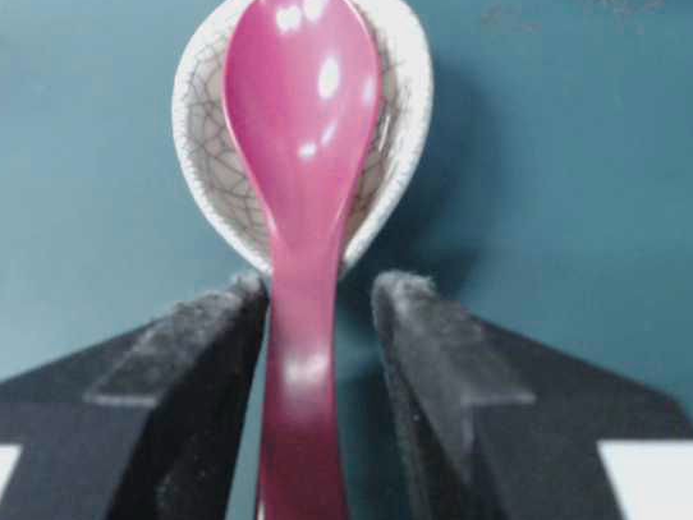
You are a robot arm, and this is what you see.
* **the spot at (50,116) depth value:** 249mm.
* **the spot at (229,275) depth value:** 210mm.
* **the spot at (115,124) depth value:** 243mm.
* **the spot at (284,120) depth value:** 203mm.
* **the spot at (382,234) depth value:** 209mm.
